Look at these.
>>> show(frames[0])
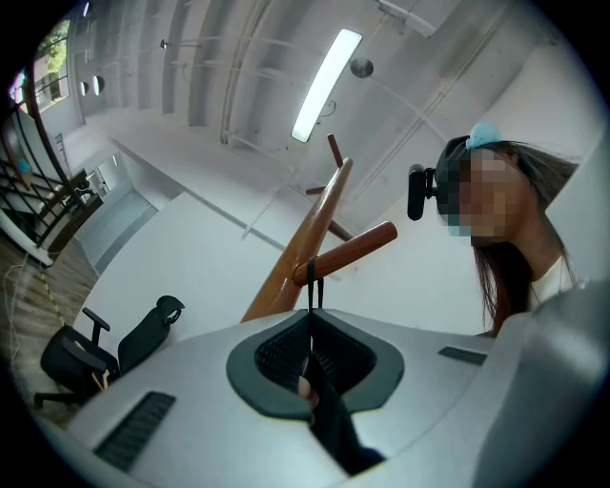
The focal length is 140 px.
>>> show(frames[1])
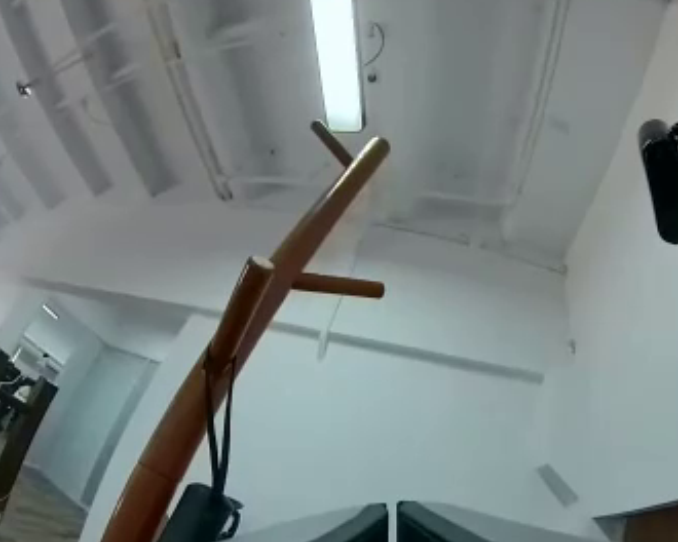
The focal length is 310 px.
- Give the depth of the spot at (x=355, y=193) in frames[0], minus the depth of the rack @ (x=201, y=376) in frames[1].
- 1.69 m
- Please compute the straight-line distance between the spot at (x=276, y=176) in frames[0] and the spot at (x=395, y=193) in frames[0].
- 1.75 m
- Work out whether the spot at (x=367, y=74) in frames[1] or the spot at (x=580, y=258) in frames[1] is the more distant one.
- the spot at (x=367, y=74) in frames[1]
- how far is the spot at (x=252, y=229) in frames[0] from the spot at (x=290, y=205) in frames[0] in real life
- 0.68 m
